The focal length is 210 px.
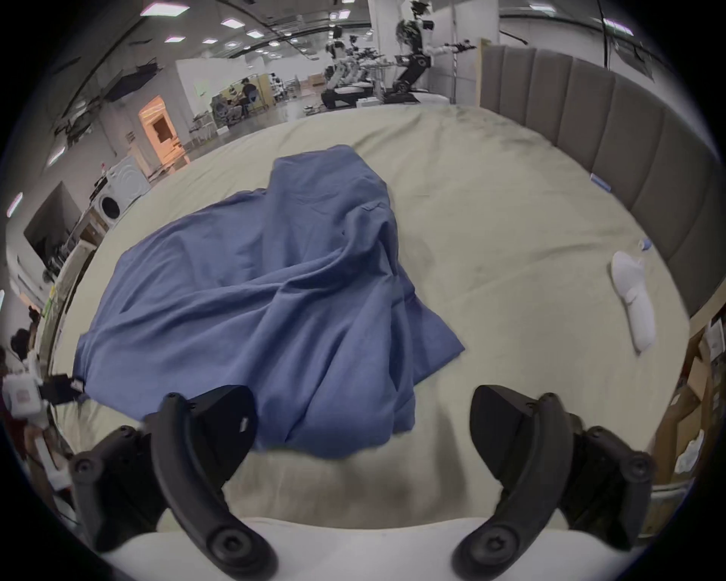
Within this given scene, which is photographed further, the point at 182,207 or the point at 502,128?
the point at 502,128

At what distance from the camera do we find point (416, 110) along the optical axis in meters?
0.559

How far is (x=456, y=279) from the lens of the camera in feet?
0.563

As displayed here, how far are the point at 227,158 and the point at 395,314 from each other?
0.686m

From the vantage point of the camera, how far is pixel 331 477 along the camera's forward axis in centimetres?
10.1

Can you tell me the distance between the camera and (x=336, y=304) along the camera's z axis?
0.535 ft

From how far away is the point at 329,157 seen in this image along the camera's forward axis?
0.959 feet

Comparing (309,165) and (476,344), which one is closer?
(476,344)

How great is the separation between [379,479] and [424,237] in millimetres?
203

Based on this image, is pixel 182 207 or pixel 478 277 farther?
pixel 182 207

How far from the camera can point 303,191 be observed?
0.256 meters

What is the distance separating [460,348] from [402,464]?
87 mm

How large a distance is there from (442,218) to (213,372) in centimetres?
26.2

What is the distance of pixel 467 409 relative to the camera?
0.380 ft

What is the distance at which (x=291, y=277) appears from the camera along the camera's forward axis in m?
0.165

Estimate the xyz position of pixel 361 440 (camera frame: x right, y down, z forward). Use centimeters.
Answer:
(-0.1, 8.8, 10.7)

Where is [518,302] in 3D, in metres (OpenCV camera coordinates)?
(0.132, 0.010, 0.152)

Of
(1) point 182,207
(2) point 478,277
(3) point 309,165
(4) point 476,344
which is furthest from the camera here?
(1) point 182,207

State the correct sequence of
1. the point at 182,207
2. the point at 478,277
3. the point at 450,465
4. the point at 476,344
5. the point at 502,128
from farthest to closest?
1. the point at 502,128
2. the point at 182,207
3. the point at 478,277
4. the point at 476,344
5. the point at 450,465

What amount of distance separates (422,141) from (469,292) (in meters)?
0.357

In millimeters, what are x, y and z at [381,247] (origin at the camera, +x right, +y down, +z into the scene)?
(15, -36, 177)

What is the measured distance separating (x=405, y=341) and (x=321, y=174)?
9.92 inches

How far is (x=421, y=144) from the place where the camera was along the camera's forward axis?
1.117ft
